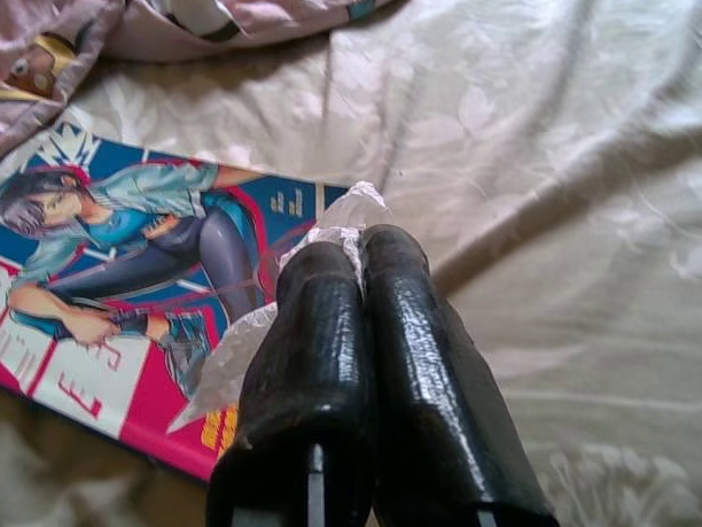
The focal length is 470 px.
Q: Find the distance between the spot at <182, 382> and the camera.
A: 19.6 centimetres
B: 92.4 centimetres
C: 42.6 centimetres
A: A
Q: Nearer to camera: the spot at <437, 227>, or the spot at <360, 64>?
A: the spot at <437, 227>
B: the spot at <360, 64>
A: A
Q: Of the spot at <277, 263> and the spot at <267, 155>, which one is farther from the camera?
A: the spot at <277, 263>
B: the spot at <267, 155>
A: B
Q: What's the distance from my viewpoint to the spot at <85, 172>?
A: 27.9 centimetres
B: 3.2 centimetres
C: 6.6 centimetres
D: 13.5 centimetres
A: A
